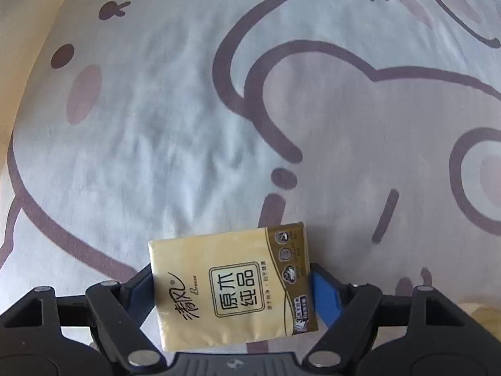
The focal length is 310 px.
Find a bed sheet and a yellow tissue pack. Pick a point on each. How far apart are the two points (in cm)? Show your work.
Bed sheet: at (238, 64), depth ~ 18.6 cm
Yellow tissue pack: at (229, 288), depth ~ 12.6 cm
Offset in the image plane ~ 12.5 cm
Depth offset = 18.6 - 12.6 = 6.0 cm
Straight-line distance = sqrt(offset in the image plane**2 + depth offset**2) = sqrt(12.5**2 + 6.0**2) = 13.9 cm
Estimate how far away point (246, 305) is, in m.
0.124
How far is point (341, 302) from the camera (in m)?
0.101
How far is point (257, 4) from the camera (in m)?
0.198
